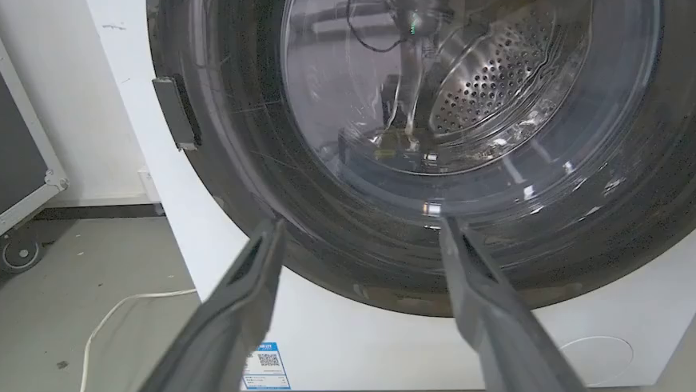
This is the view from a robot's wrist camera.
### Can you tell how far the spot at pixel (21, 337) is from the camera? Measure in cm.
79.8 cm.

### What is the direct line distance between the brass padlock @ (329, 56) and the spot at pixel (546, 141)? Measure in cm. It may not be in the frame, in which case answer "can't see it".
can't see it

### So how far away from us is the spot at pixel (228, 13) in this picture? Measure in cm.
30.5 cm.

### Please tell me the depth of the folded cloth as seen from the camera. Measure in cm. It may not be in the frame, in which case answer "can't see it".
can't see it

### Give a pixel on a caster, and its distance along the optical axis in cm. It may not be in the frame, in which case answer "can't see it".
(21, 254), 98.9 cm

